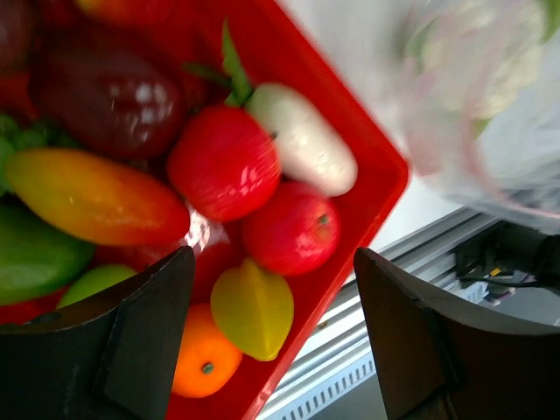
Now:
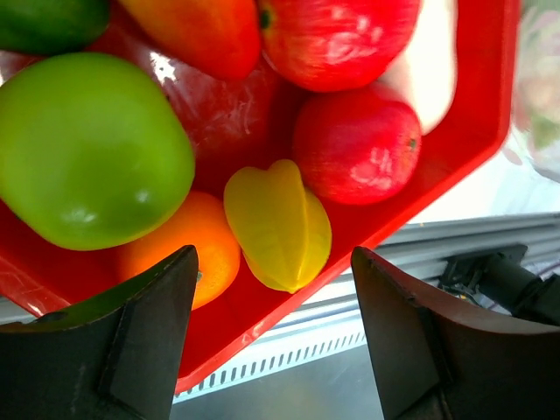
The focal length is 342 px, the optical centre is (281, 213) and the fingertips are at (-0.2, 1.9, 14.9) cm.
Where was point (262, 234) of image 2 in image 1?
[239, 322]
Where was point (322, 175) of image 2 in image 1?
[273, 262]
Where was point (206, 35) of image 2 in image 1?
[141, 229]
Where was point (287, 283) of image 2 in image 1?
[262, 356]
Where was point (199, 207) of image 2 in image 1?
[197, 315]
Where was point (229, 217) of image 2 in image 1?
[216, 317]
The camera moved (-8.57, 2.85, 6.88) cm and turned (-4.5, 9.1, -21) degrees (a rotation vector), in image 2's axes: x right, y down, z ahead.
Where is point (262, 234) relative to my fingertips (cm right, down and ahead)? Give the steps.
Match in image 1: (239, 322)
Lens distortion: small
Without the rotation = (239, 322) rotated by (4.5, -9.1, 21) degrees = (152, 265)
Shift in x = 152 - 262 = -110 px
Pixels from centre = 152 - 281 = -129 px
Depth = (focal length * move right - pixels from centre * move ahead) / shift = (342 * (-8.57) - (-129) * 6.88) / (-110) = (-2930.94 - (-887.52)) / (-110) = -2043.42 / (-110) = 18.6 cm
Right of the camera = (x - centre x) * depth / focal length = (262 - 281) * 18.6 / 342 = -1.0 cm
Down from the camera = (y - centre y) * depth / focal length = (234 - 213) * 18.6 / 342 = 1.1 cm
From the fingertips = (right, down, depth) - fingertips = (-1.0, 1.1, 18.6) - (-0.2, 1.9, 14.9) = (-0.8, -0.8, 3.7) cm
Would the fingertips close on that exact spot? no
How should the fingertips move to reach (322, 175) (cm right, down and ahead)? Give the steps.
Match in image 1: (273, 262)
Lens distortion: small
Without the rotation = (273, 262) rotated by (4.5, -9.1, 21) degrees = (207, 220)
Shift in x = 207 - 322 = -115 px
Pixels from centre = 207 - 281 = -74 px
Depth = (focal length * move right - pixels from centre * move ahead) / shift = (342 * (-8.57) - (-74) * 6.88) / (-115) = (-2930.94 - (-509.12)) / (-115) = -2421.82 / (-115) = 21.1 cm
Right of the camera = (x - centre x) * depth / focal length = (322 - 281) * 21.1 / 342 = 2.5 cm
Down from the camera = (y - centre y) * depth / focal length = (175 - 213) * 21.1 / 342 = -2.3 cm
From the fingertips = (right, down, depth) - fingertips = (2.5, -2.3, 21.1) - (-0.2, 1.9, 14.9) = (2.7, -4.2, 6.2) cm
Would the fingertips close on that exact spot? no
